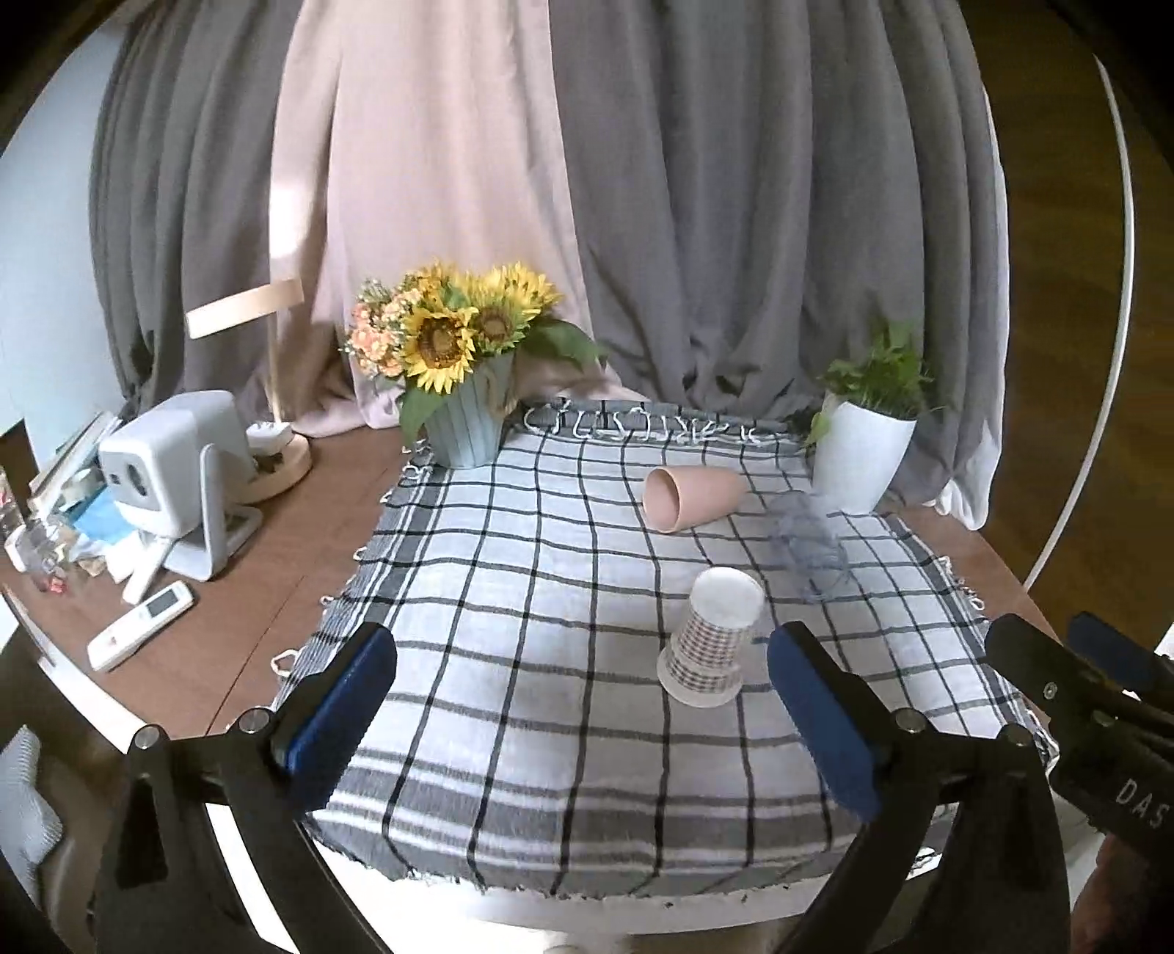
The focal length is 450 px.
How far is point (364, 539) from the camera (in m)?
0.47
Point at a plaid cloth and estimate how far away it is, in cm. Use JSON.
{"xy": [514, 588], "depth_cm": 41.5}
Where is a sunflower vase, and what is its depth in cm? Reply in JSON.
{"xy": [464, 368], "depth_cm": 44.5}
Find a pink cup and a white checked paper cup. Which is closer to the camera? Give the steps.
Pink cup: pixel (690, 496), depth ~ 47.2 cm
White checked paper cup: pixel (710, 637), depth ~ 28.6 cm
Depths: 28.6 < 47.2
Answer: white checked paper cup
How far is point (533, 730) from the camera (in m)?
0.29
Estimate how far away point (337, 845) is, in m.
0.20
